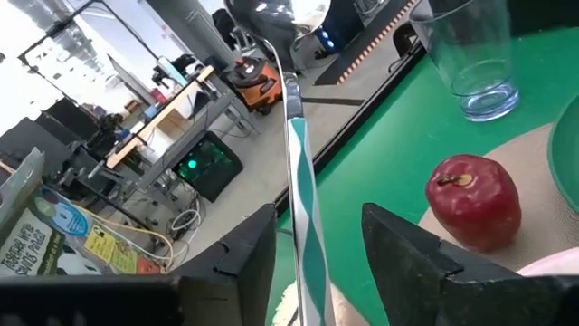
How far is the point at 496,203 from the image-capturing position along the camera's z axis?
8.10 inches

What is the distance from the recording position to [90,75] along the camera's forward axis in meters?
3.064

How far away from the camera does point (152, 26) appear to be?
3.266 meters

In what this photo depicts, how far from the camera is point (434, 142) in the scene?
1.238ft

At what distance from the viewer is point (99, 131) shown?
2854 millimetres

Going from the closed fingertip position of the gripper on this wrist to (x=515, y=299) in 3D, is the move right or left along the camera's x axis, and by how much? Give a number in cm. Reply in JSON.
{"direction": "right", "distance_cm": 2.2}

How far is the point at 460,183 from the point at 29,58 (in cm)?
390.1

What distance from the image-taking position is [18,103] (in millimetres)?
2836

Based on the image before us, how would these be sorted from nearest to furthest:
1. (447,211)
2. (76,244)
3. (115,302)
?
1. (115,302)
2. (447,211)
3. (76,244)

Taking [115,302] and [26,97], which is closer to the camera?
[115,302]

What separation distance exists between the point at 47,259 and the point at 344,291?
27.4 centimetres

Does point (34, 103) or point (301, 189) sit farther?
point (34, 103)

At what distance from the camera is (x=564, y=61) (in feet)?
1.108

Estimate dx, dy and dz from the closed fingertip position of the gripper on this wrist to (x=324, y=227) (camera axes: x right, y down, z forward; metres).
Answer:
(0.033, 0.064, 0.285)

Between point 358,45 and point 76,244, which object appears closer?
point 76,244

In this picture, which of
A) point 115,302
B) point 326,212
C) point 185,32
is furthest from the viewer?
point 185,32

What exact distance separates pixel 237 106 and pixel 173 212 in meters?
1.343

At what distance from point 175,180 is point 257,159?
33.74 inches

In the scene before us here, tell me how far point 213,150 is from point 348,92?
133.7 centimetres

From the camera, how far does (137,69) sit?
10.643ft

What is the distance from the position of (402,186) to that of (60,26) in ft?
12.459

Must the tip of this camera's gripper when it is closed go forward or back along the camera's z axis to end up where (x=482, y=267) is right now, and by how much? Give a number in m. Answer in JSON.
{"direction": "back", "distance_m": 0.049}

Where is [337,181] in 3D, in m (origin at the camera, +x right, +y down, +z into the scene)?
(0.069, 0.024, 0.444)

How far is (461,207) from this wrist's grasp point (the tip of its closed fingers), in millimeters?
153

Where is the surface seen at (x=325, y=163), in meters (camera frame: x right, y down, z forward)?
(0.055, -0.004, 0.491)

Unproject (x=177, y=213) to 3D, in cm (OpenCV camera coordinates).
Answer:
(-117.3, 48.3, 298.7)

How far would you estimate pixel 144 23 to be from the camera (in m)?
3.220
